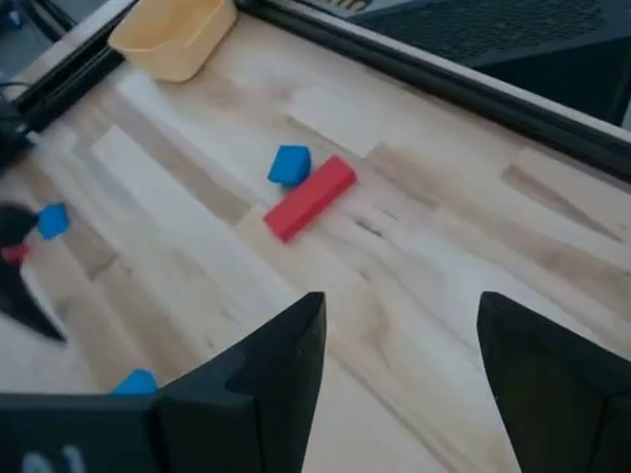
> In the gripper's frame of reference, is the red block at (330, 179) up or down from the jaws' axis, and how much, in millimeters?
down: 28
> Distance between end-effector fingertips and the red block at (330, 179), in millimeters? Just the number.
289
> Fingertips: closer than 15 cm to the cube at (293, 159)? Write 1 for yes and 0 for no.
0
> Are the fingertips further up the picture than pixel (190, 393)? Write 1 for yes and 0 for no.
1
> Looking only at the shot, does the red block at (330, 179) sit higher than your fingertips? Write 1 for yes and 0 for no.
1
